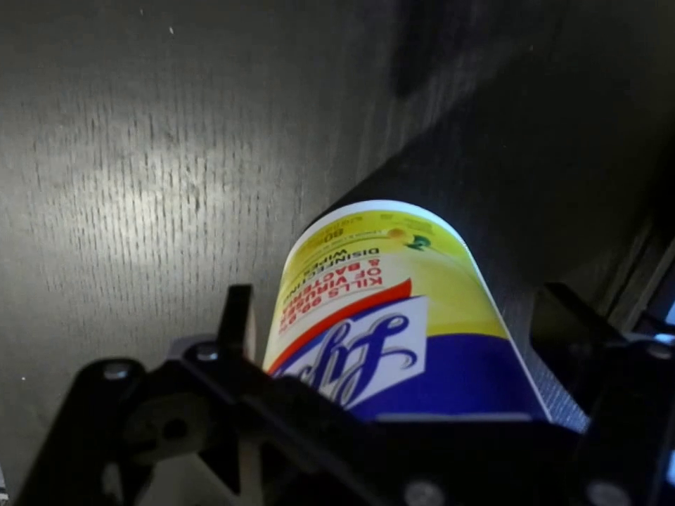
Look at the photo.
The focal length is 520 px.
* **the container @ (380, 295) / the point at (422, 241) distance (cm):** 5
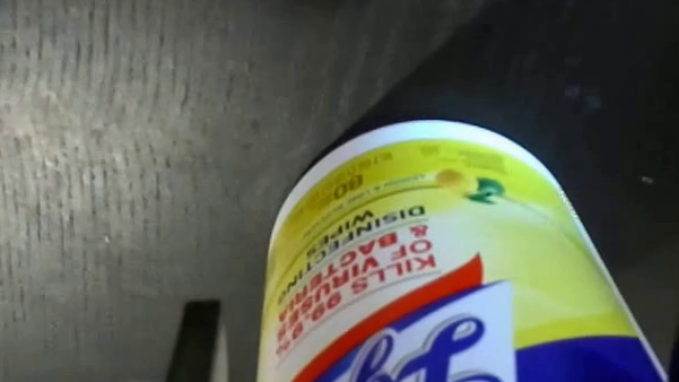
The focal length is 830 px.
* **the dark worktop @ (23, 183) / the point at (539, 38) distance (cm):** 18
